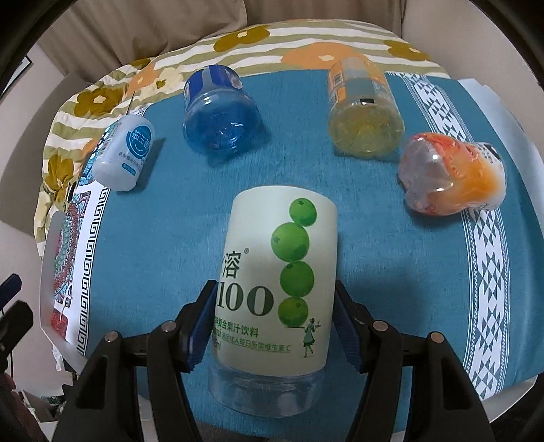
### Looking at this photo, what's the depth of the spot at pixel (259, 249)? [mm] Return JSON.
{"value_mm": 85}

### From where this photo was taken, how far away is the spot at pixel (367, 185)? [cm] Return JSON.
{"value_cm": 14.8}

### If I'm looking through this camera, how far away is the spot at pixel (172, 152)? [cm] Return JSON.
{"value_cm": 20.1}

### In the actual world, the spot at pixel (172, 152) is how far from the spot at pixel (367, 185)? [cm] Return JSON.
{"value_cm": 19.9}

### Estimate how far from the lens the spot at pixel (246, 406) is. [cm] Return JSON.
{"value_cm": 6.6}

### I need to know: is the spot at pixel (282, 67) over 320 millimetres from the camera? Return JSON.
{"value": true}

